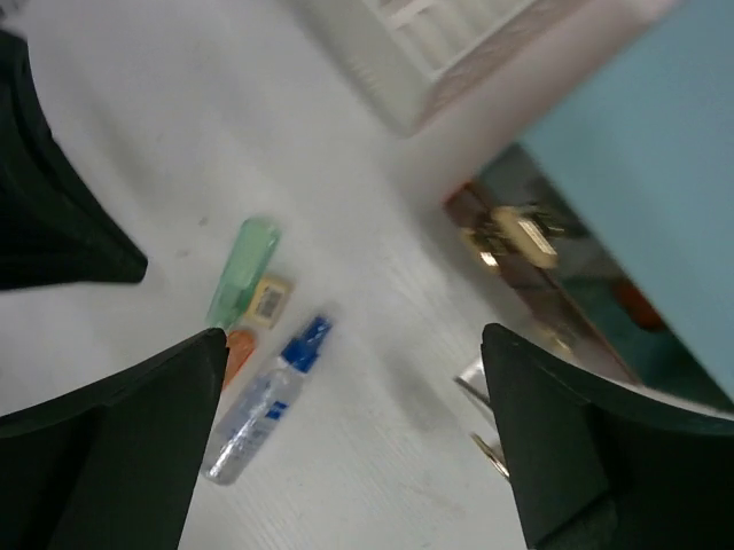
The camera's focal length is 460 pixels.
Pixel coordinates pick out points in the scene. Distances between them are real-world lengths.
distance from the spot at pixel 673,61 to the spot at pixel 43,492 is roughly 265 mm
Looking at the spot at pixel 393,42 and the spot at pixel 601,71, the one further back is the spot at pixel 393,42.
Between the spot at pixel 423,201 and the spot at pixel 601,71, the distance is 158 mm.
